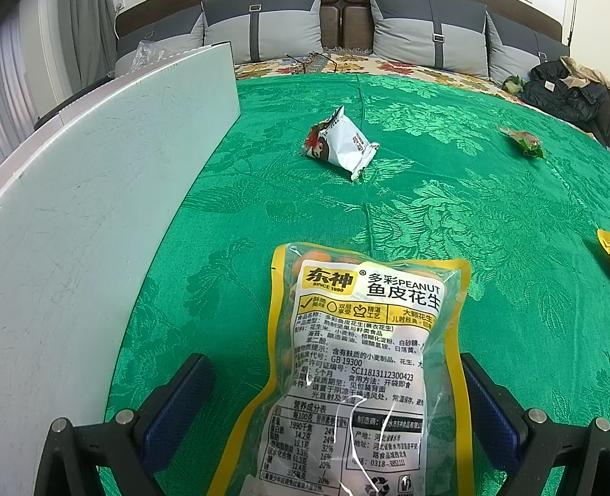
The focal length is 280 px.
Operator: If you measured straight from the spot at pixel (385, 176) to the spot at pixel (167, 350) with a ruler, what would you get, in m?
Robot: Approximately 0.181 m
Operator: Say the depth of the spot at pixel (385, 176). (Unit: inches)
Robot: Approximately 7.7 in
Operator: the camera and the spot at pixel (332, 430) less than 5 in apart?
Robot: Yes
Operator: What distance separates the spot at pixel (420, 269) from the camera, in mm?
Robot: Approximately 114 mm
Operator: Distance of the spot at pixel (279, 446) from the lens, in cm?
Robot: Approximately 6.5 cm
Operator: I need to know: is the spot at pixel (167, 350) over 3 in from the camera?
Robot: Yes
